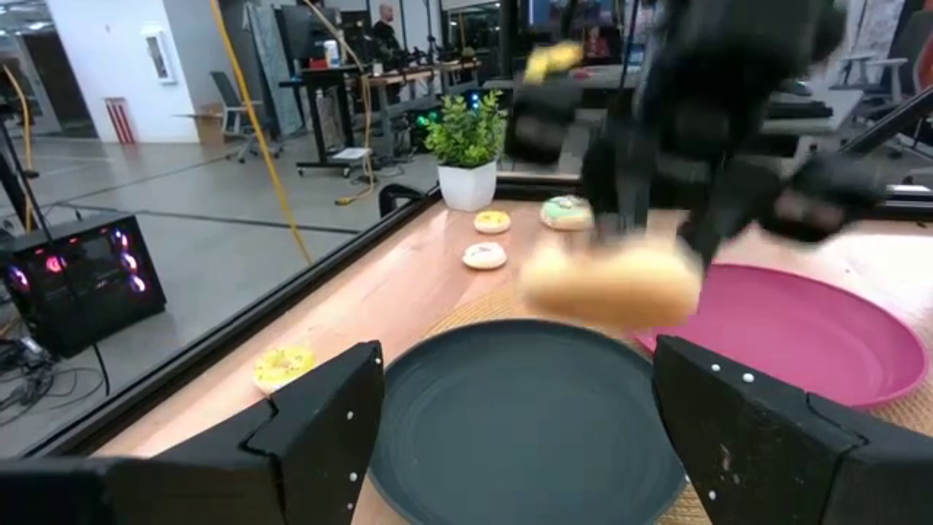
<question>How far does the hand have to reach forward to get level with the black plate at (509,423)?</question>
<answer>Approx. 154 mm</answer>
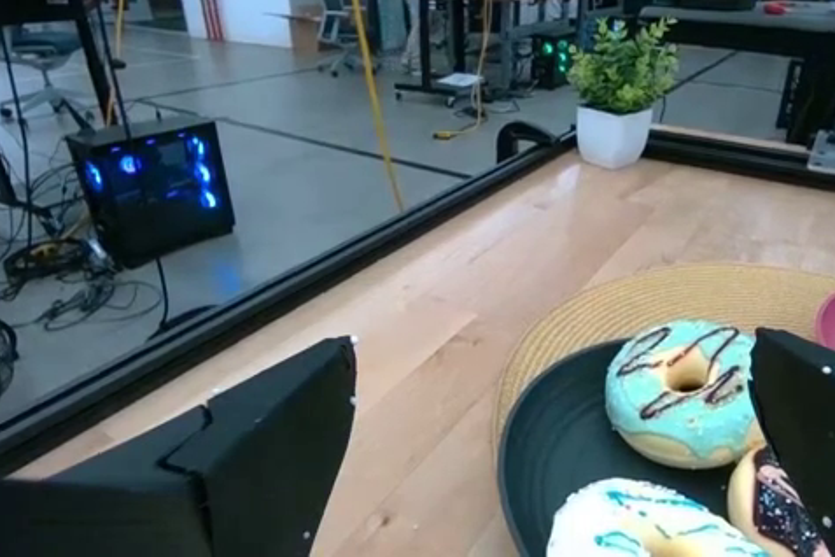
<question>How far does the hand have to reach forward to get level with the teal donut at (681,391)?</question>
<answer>Approx. 145 mm</answer>
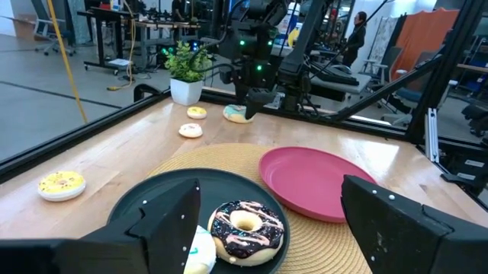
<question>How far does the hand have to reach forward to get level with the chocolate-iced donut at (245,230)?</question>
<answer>Approx. 122 mm</answer>
